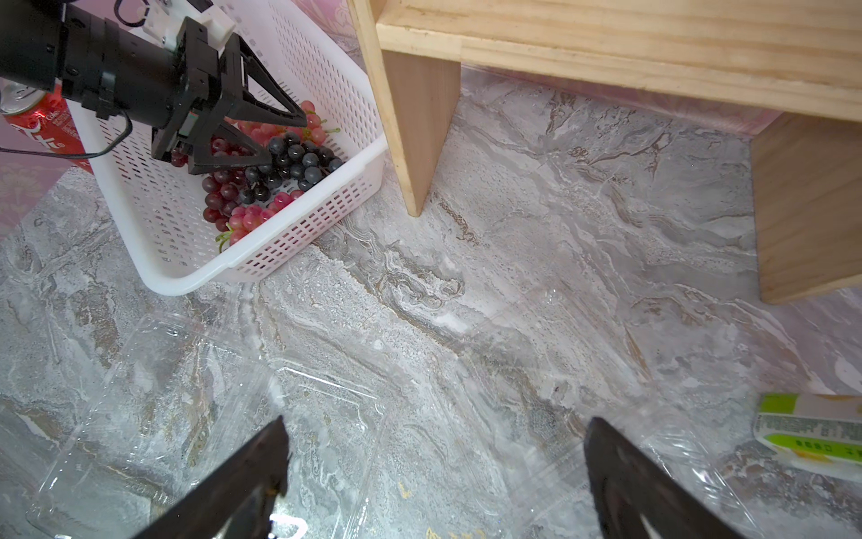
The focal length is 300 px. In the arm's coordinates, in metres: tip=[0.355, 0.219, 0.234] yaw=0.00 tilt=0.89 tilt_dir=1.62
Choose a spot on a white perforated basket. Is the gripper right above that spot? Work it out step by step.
White perforated basket: pixel (154, 197)
Going straight down, the gripper lands at: (446, 419)
Gap right in the picture ≈ -0.309 m
Gap up in the picture ≈ 0.199 m
Picture right, in the arm's axes = (cos(yaw), sin(yaw)) = (cos(0.00), sin(0.00)) = (1.000, 0.000)
Picture up, in the arm's axes = (-sin(yaw), cos(yaw)) = (0.000, 1.000)
Move = gap right × picture right + gap up × picture up = -0.309 × (1.000, 0.000) + 0.199 × (0.000, 1.000) = (-0.309, 0.199) m
Goal = tip + move = (0.355, 0.219) + (-0.309, 0.199) = (0.046, 0.418) m
Length of the move = √((-0.309)² + 0.199²) = 0.368 m
Lined up (within 0.02 m)? 0.368 ≥ 0.02, so no
